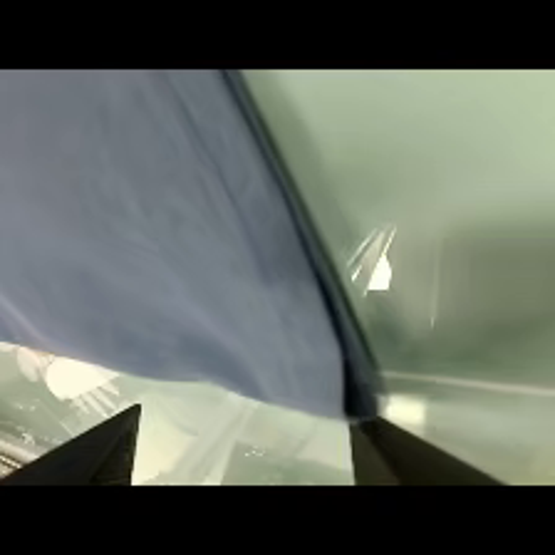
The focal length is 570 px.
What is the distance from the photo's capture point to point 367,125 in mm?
116

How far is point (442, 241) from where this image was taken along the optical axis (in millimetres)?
125

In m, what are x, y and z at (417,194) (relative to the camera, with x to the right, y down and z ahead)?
(0.037, -0.024, 0.121)

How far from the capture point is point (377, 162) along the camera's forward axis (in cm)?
12.0

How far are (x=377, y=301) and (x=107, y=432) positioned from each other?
85 millimetres

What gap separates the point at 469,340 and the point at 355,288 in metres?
0.031

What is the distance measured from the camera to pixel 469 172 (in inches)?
4.38

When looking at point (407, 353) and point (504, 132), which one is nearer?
point (504, 132)

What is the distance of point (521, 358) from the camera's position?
0.136 m

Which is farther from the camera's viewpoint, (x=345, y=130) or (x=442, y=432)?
(x=442, y=432)

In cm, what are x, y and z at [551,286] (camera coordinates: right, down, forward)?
(6.5, -0.5, 11.9)

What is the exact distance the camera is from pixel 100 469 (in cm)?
15.0

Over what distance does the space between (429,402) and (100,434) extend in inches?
3.79

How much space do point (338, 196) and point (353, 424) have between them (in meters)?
0.088

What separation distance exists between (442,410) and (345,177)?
0.259 feet

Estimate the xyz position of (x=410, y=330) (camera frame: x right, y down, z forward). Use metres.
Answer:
(0.045, 0.006, 0.150)

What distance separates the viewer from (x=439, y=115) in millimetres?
107

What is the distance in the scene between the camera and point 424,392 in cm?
16.4

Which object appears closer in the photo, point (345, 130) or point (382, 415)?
point (345, 130)

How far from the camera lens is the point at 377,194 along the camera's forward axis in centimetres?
12.6
